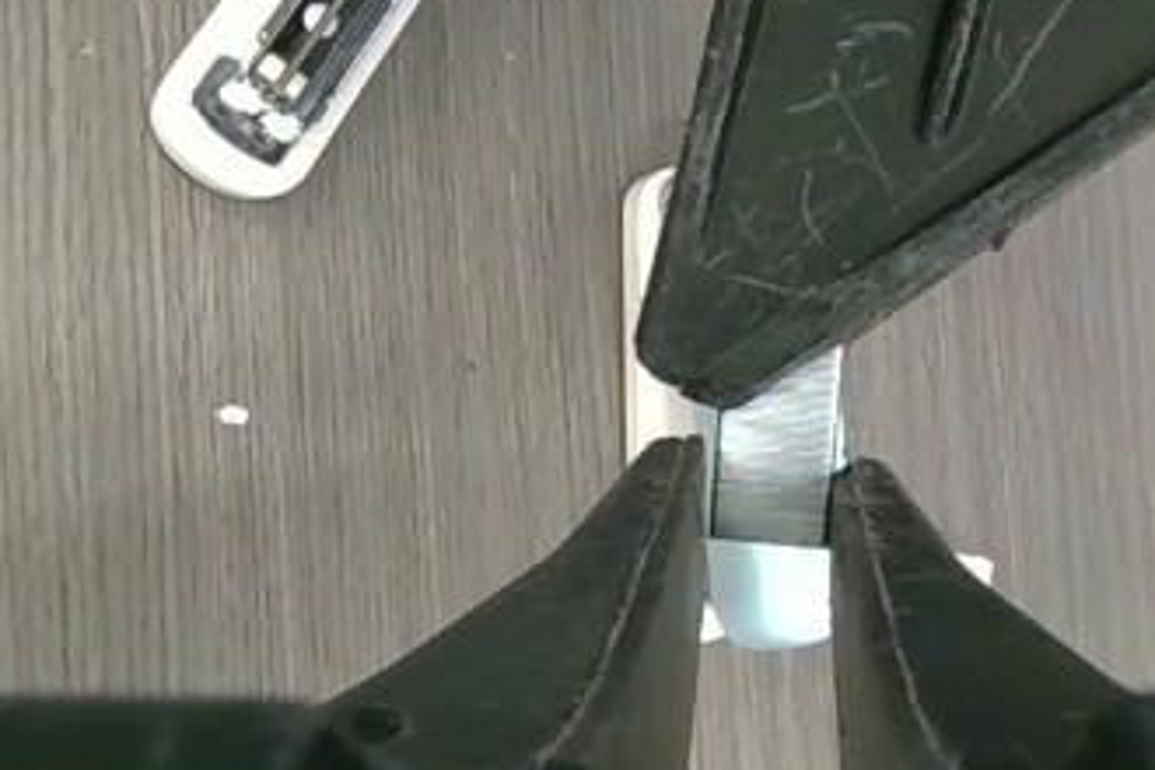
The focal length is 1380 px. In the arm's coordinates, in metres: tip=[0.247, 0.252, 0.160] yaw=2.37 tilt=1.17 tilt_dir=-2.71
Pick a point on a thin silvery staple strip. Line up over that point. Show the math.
Thin silvery staple strip: pixel (778, 442)
Where the gripper would land: (760, 475)
Error right in the picture ~ -0.003 m
Error up in the picture ~ 0.004 m
Picture right, in the arm's axes = (cos(yaw), sin(yaw)) = (cos(2.37), sin(2.37)) = (-0.717, 0.697)
Picture up, in the arm's axes = (-sin(yaw), cos(yaw)) = (-0.697, -0.717)
Move = error right * picture right + error up * picture up = -0.003 * (-0.717, 0.697) + 0.004 * (-0.697, -0.717) = (-0.001, -0.005) m
Target = tip + move = (0.247, 0.252) + (-0.001, -0.005) = (0.246, 0.247) m
Distance to move = sqrt((-0.001)**2 + (-0.005)**2) = 0.005 m
Lined up already (within 0.02 m)? 0.005 < 0.02, so yes
